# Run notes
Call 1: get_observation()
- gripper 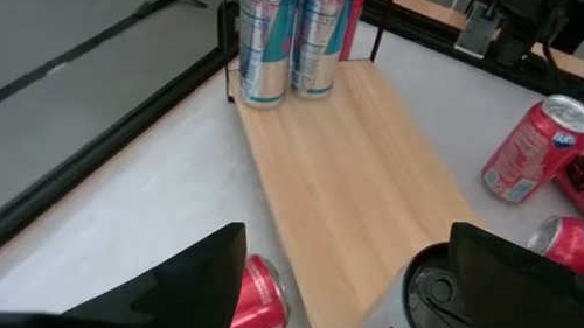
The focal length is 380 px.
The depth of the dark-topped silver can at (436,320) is 139 mm.
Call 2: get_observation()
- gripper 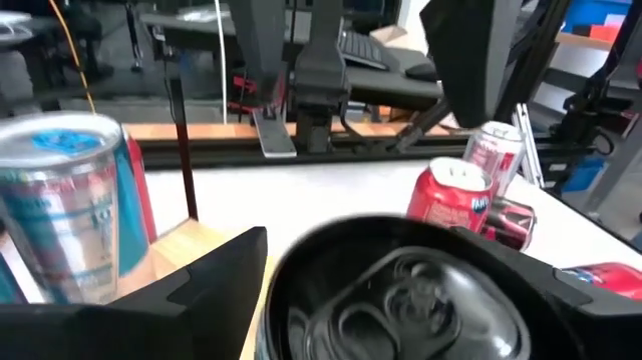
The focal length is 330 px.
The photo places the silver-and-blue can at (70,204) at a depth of 133 mm.
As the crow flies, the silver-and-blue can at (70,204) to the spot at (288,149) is 389 mm.
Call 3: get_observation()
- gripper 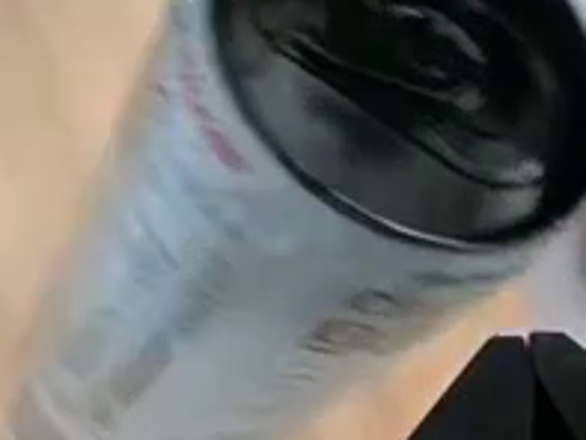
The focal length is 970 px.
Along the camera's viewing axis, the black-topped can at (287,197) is 110 mm out.
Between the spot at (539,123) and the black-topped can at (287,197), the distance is 34 mm.
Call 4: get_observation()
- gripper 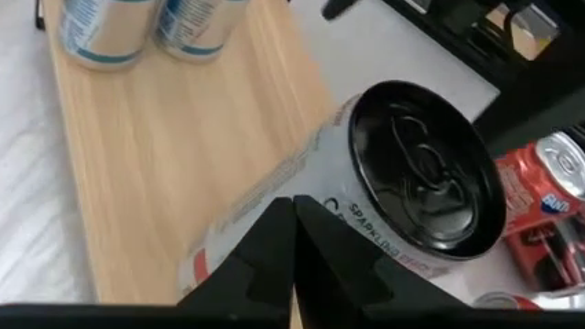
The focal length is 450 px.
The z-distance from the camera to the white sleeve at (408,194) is 118 mm.
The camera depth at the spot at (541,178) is 314 mm.
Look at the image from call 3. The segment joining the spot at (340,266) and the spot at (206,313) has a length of 26 mm.
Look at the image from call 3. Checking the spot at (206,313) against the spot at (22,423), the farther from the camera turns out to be the spot at (22,423).
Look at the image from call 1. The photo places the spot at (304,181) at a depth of 374 mm.
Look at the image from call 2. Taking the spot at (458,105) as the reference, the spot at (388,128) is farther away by 573 mm.
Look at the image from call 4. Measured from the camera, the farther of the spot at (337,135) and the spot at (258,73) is the spot at (258,73).
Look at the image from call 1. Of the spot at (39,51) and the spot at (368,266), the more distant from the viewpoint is the spot at (39,51).
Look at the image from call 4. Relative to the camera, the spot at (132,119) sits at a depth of 261 mm.
